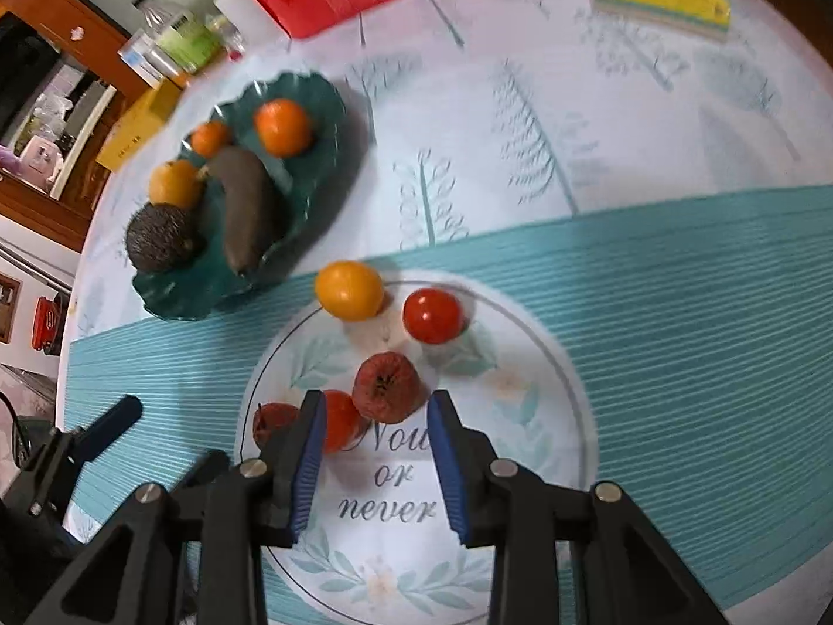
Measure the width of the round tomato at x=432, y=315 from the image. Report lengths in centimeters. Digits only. 2.8
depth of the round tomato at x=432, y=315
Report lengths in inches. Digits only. 6.1
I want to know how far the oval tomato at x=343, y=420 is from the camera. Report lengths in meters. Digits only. 0.153
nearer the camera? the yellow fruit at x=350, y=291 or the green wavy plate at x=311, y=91 yellow fruit
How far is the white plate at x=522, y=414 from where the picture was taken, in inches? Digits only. 5.7
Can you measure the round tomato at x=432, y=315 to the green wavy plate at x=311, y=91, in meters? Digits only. 0.219
